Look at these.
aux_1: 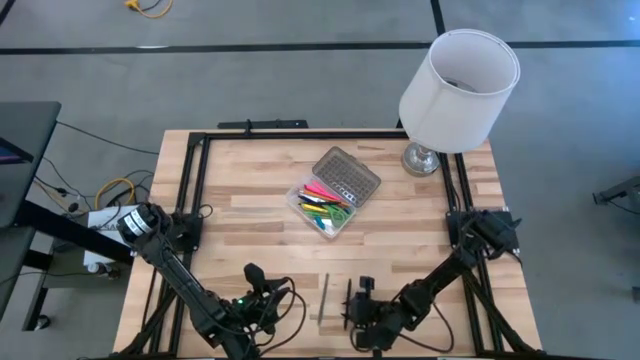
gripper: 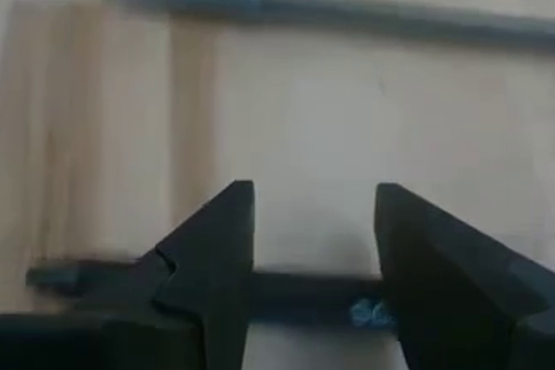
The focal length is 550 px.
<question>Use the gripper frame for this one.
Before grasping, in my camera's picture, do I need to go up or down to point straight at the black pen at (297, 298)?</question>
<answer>down</answer>
